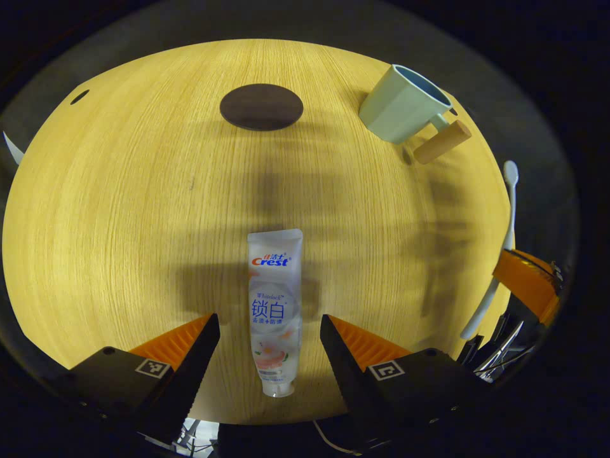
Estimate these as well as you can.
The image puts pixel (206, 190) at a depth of 17.7 cm.
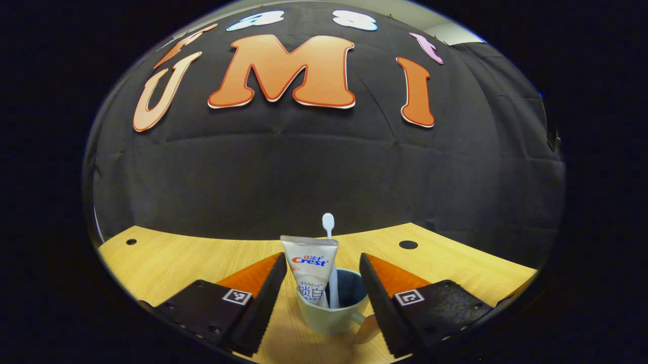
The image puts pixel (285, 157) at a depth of 36.7 cm.
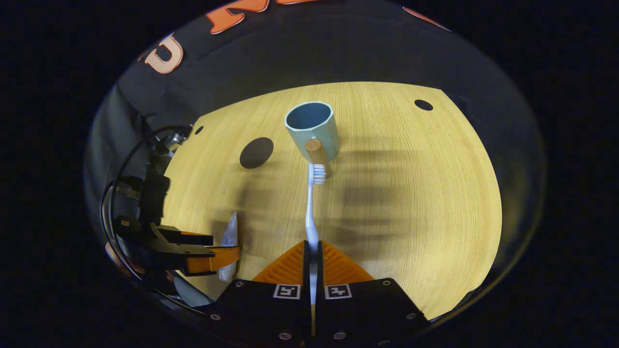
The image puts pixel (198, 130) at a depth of 52.6 cm.
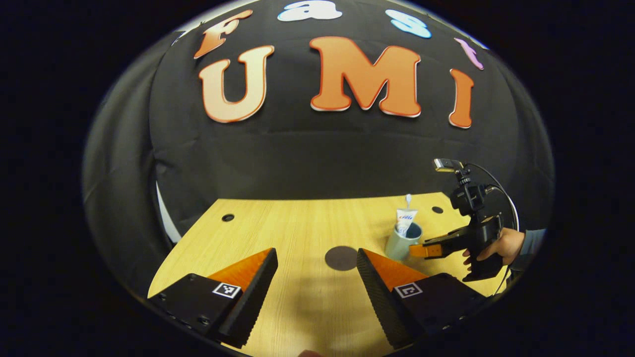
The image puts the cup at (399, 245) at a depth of 26.7 cm.
